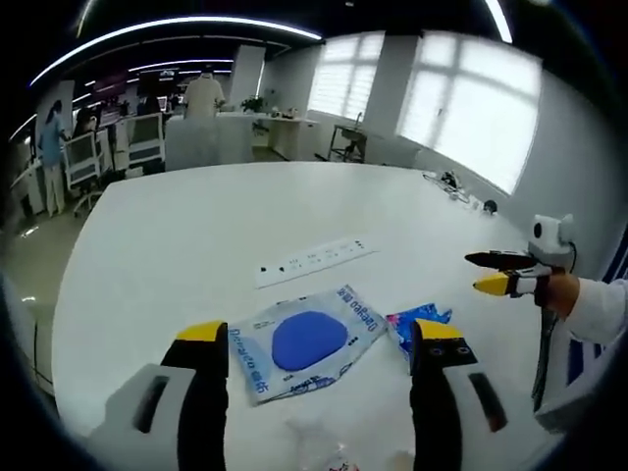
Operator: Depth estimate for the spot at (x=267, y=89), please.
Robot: 5.162 metres
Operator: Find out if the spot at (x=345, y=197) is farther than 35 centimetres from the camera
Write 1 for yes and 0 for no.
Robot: 1
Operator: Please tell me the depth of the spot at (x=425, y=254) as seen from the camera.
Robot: 0.503 metres
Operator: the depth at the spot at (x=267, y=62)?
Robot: 4.518 metres
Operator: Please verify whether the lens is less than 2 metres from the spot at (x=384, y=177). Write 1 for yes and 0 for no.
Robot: 1
